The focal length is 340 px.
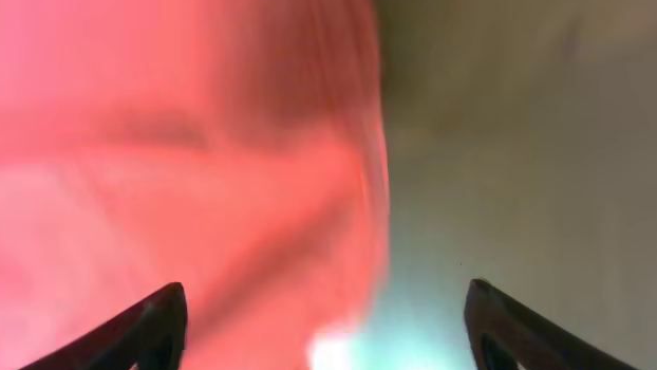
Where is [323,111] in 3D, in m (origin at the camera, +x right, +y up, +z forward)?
(-0.003, 0.040, 0.187)

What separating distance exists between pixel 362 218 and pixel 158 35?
15.3 cm

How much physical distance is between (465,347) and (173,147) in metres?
0.205

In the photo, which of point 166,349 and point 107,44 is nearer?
point 166,349

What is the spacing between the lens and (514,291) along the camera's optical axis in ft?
0.636

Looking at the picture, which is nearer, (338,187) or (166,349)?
(166,349)

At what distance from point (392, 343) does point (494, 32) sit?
0.592ft

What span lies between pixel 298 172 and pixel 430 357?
0.134 meters

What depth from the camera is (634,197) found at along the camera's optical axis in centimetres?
18.3

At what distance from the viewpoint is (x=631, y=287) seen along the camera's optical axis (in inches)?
7.45

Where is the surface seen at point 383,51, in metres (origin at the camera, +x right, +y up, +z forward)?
(0.029, 0.071, 0.181)

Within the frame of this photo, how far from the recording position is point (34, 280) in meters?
0.213

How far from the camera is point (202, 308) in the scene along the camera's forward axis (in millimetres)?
208

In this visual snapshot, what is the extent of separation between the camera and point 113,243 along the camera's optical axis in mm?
206

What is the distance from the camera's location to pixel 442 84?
18.2 cm

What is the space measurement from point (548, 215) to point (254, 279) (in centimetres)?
17.0

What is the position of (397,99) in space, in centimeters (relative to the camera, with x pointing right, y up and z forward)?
(3.7, 4.6, 18.4)

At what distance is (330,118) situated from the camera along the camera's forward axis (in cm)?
18.8

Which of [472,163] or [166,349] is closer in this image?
[166,349]

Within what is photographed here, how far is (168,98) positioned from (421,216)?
0.515ft

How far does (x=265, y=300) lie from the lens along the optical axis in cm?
20.4
